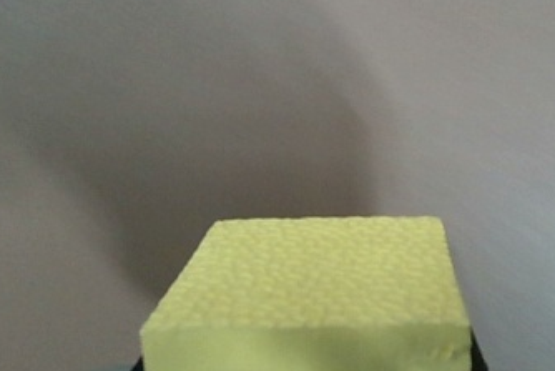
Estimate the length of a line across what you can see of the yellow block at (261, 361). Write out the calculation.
Real size ≈ 5.8 cm
Edges: (145, 361), (469, 361)
Apparent size = 469 − 145 = 324 px
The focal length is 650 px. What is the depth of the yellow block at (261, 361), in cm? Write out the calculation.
Distance = focal length × real size ÷ apparent size = 650 × 5.8 ÷ 324 = 11.6 cm
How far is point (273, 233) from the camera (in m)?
0.15
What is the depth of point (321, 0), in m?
0.20
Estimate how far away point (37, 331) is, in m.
0.21
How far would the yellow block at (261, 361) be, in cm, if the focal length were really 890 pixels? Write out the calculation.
Distance = focal length × real size ÷ apparent size = 890 × 5.8 ÷ 324 = 15.9 cm
